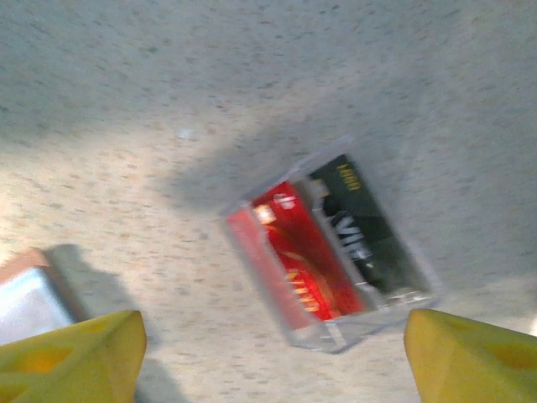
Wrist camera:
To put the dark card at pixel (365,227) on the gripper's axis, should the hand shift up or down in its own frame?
down

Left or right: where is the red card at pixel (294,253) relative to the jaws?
right

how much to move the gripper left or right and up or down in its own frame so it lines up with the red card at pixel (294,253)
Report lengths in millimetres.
right by 12 millimeters, down by 38 millimeters

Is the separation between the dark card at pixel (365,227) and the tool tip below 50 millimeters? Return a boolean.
false

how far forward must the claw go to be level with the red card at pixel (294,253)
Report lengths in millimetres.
92 millimeters

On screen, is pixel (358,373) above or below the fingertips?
below

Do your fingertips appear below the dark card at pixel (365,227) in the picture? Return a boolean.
true

